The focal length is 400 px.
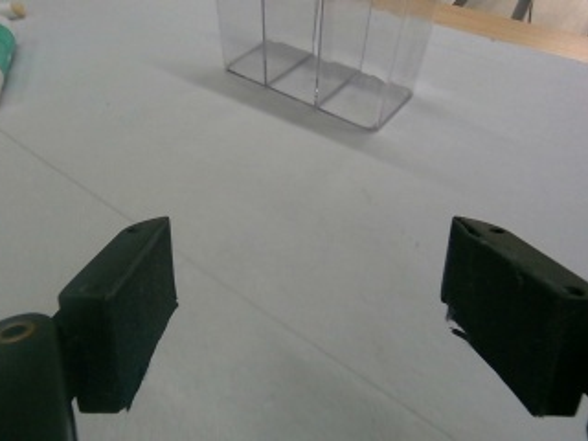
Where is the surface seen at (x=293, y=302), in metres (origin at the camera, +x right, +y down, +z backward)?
(-0.001, 0.035, -0.173)

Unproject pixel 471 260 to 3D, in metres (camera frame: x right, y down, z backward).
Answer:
(0.039, 0.009, -0.091)

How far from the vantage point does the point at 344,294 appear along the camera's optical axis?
0.577ft

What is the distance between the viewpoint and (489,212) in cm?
21.0

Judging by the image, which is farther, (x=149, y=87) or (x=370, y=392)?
(x=149, y=87)

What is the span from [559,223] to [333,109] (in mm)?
140

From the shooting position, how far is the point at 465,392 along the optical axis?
0.151m

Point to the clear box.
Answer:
[326,56]

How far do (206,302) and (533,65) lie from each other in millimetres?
294

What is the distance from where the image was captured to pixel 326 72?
9.52 inches

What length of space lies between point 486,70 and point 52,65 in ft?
1.071

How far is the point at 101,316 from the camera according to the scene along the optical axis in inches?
2.53

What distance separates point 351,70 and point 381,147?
48mm

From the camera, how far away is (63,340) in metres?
0.064

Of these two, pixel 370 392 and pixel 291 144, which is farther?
pixel 291 144

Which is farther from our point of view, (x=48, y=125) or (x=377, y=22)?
(x=48, y=125)

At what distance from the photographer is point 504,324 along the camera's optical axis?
0.082 meters

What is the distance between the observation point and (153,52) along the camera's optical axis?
0.311m
